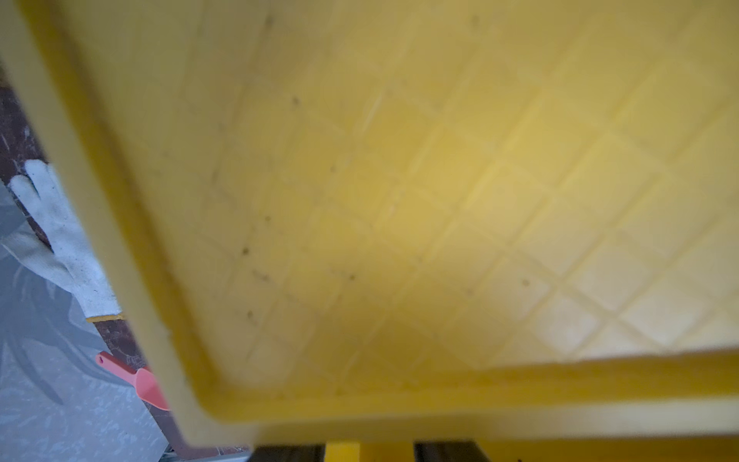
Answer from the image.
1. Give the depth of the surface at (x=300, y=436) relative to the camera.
That's 55 millimeters.
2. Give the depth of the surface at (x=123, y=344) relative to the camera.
That's 391 millimeters.
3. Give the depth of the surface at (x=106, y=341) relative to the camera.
That's 397 millimeters.
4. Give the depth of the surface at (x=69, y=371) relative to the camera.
That's 404 millimeters.
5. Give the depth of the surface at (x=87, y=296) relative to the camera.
That's 365 millimeters.
